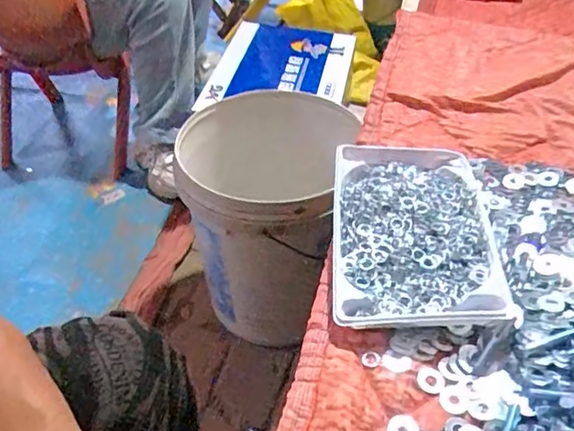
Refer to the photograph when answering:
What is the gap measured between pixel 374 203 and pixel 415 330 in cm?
13.5

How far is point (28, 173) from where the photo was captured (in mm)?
1228

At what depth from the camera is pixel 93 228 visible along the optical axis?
1183mm

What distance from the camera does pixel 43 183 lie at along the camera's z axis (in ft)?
4.004

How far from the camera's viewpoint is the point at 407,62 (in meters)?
0.739

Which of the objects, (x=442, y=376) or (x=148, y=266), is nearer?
(x=442, y=376)

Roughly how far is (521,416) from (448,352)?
0.073 metres

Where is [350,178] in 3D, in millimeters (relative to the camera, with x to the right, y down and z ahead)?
(68, -40, 584)

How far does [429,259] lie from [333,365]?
0.442 feet

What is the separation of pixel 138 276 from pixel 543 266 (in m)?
0.834

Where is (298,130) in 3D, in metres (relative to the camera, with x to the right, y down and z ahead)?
(0.019, -0.140, 0.903)

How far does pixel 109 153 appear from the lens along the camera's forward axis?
127.1 centimetres

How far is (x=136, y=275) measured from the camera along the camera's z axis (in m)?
1.132

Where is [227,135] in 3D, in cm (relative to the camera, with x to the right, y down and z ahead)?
(-10.3, -13.9, 94.6)

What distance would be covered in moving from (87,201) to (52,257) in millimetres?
143

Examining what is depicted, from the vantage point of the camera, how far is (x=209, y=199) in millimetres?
746

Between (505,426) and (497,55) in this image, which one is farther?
(497,55)

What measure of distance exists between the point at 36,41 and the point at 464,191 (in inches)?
33.15

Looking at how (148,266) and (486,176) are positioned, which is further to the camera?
(148,266)

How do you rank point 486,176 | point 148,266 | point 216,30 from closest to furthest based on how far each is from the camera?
point 486,176
point 148,266
point 216,30

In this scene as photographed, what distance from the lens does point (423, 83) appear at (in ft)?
2.332

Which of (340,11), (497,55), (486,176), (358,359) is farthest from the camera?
(340,11)

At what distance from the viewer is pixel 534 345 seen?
44.6 cm
